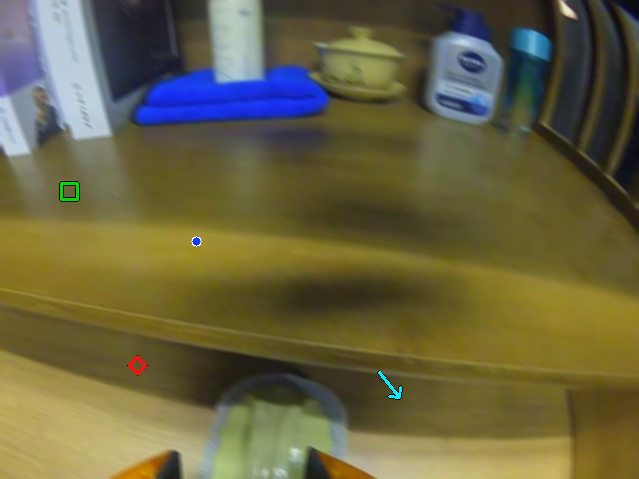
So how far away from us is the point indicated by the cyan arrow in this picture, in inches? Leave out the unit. 7.7
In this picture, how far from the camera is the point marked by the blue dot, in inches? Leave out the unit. 5.2
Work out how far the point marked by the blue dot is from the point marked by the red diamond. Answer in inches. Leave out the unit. 5.1
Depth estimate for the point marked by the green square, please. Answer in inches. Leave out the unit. 6.4
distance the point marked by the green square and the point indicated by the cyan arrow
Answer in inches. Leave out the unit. 9.1
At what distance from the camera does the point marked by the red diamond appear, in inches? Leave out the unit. 7.7
